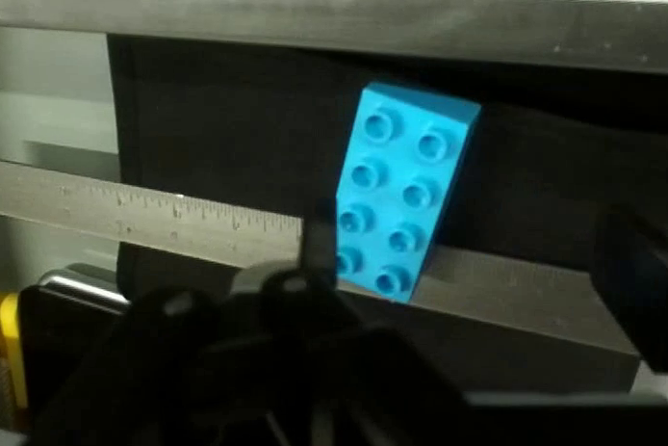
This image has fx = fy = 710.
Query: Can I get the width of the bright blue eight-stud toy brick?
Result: 35 mm
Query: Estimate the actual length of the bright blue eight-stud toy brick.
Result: 68 mm
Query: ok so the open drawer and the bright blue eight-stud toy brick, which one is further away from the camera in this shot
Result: The bright blue eight-stud toy brick
